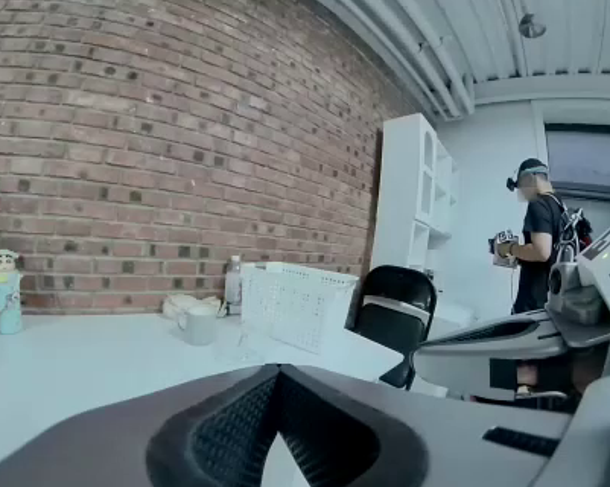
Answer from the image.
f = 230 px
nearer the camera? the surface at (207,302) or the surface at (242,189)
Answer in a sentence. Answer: Of the surface at (242,189) and the surface at (207,302), the one nearer the lens is the surface at (207,302).
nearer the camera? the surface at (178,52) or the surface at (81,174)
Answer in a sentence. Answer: Of the surface at (81,174) and the surface at (178,52), the one nearer the lens is the surface at (81,174).
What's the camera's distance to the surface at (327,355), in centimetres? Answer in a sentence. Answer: The surface at (327,355) has a depth from the camera of 62.4 centimeters.
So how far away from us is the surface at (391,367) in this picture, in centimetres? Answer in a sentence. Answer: From the lens, the surface at (391,367) is about 59.9 centimeters away.
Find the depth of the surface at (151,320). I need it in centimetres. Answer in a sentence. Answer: By my estimate, the surface at (151,320) is 62.6 centimeters from the camera.
